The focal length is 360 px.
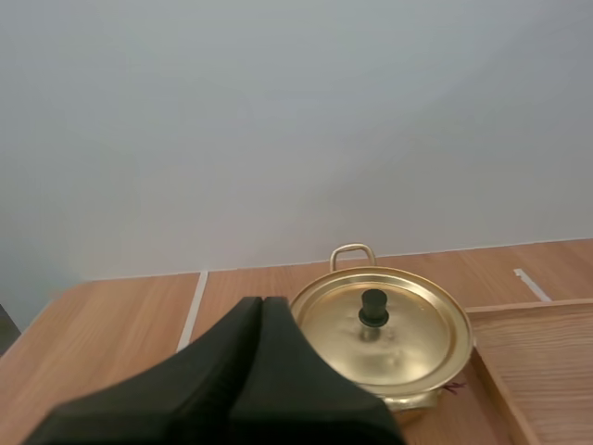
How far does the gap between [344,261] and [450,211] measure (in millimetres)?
172

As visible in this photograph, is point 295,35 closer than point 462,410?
No

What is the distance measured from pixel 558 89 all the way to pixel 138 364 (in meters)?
0.596

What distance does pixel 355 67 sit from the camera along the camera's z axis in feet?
1.372

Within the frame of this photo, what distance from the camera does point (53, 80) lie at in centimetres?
41.1

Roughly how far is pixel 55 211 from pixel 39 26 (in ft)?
0.766

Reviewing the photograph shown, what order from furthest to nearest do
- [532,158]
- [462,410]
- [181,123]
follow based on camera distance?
1. [532,158]
2. [181,123]
3. [462,410]

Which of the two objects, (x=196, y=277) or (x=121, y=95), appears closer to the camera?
(x=121, y=95)

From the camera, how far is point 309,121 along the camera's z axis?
0.449 meters

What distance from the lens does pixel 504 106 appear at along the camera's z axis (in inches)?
17.65

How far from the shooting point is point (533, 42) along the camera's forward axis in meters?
0.412

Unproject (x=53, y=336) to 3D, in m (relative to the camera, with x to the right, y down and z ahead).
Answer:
(-0.313, 0.145, 0.447)

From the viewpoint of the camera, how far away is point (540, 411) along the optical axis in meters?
0.315

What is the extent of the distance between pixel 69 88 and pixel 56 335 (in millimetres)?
302

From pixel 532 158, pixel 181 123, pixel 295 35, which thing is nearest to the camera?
pixel 295 35

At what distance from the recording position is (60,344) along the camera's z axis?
43.5 cm

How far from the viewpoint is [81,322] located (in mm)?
468

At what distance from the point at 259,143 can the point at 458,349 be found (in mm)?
320

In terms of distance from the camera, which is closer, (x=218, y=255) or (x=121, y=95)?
(x=121, y=95)

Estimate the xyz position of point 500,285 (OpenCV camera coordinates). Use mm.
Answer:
(263, 84, 476)

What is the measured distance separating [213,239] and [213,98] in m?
0.201

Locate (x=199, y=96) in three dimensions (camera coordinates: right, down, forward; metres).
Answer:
(-0.123, -0.149, 0.428)

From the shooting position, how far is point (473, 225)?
53.4cm
